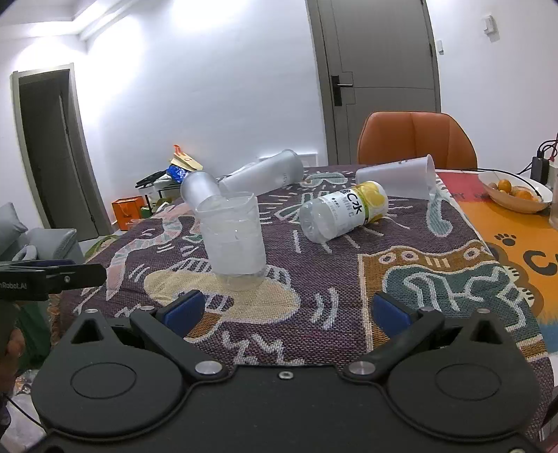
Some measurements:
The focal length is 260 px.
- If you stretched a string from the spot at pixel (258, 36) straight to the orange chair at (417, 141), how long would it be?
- Approx. 1.45m
